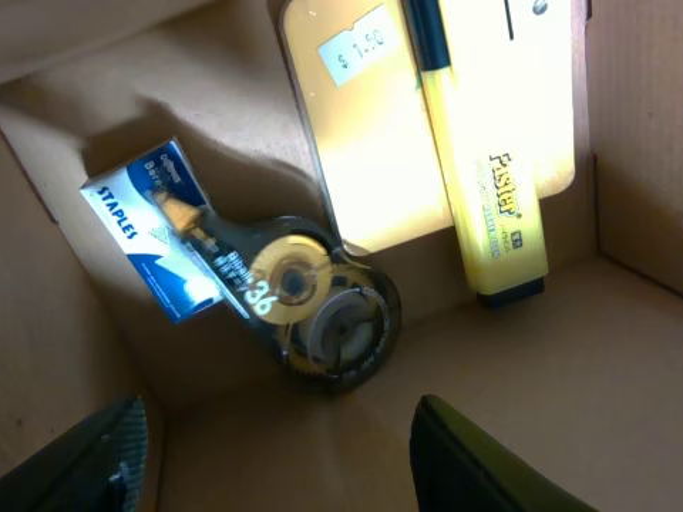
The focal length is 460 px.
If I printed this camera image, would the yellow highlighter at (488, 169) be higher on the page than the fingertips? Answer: yes
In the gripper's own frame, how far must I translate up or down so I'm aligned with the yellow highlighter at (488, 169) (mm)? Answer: 36 mm up
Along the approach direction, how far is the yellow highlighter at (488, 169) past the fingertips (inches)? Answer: approx. 2.3 in
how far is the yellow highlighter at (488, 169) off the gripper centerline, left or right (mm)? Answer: 62 mm to the right
